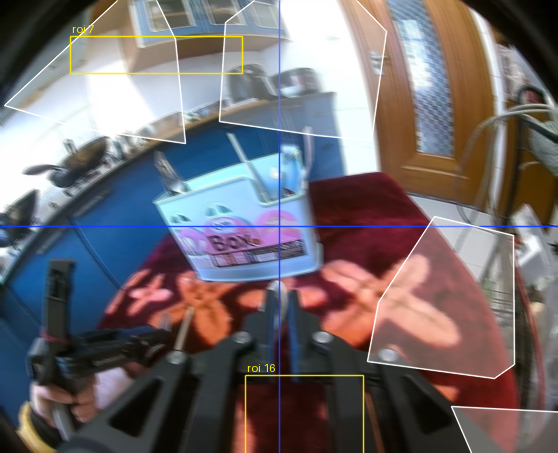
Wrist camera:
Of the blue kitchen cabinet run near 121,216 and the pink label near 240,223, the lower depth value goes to the pink label.
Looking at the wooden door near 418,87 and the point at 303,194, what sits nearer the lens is the point at 303,194.
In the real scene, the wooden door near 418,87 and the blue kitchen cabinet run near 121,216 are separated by one thousand six hundred forty-two millimetres, point to point.
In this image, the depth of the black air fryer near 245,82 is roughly nine hundred sixty-five millimetres.
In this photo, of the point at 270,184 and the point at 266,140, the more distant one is the point at 266,140.
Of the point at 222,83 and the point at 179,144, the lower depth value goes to the point at 179,144.
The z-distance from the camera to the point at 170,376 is fifty millimetres.
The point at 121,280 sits five hundred ninety-eight millimetres from the camera.
